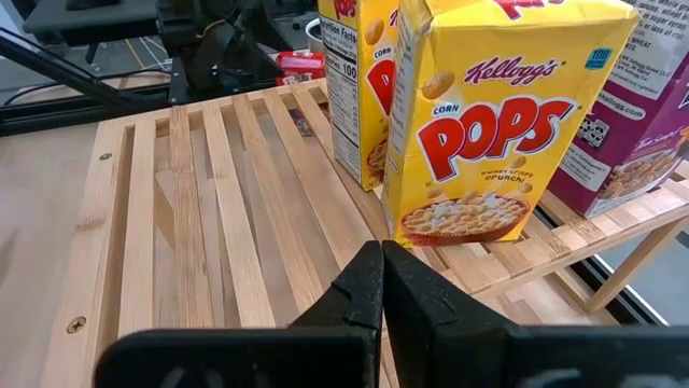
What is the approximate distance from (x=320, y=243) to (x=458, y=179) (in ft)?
0.283

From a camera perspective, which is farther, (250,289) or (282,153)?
(282,153)

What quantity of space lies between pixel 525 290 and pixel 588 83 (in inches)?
11.68

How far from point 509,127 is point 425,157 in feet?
0.118

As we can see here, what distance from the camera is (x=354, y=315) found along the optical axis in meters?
0.062

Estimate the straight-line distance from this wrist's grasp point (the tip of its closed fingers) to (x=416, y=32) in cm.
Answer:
7.2

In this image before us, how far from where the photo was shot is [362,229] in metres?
0.209

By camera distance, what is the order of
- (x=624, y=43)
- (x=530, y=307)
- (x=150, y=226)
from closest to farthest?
(x=624, y=43) < (x=150, y=226) < (x=530, y=307)

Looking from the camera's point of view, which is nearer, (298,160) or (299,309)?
(299,309)

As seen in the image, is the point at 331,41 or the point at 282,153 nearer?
the point at 331,41

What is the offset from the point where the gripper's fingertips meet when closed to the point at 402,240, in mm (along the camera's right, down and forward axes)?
(17, 6, 82)

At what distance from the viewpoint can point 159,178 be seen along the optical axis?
24.7 cm

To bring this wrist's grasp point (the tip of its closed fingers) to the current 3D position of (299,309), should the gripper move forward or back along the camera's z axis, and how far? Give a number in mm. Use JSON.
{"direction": "forward", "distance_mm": 63}

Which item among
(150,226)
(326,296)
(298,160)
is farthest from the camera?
(298,160)

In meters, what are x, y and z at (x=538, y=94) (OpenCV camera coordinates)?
(0.071, -0.038, 0.132)

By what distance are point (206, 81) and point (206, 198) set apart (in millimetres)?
474

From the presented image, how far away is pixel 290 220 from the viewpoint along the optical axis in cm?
21.5

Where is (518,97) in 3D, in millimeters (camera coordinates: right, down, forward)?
(64, -37, 133)

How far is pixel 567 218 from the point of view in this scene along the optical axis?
0.209m

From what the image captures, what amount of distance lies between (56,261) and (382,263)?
473 millimetres

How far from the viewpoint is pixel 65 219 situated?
1.470 feet

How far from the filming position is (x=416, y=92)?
127 mm

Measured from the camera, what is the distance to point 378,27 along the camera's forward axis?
16.4cm

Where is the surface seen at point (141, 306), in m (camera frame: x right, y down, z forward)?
(-0.105, 0.056, 0.174)

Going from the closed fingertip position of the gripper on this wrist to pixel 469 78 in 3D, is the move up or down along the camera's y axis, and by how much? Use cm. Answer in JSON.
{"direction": "up", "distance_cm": 6.1}

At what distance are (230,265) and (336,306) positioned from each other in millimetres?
143

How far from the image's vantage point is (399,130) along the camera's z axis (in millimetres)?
144
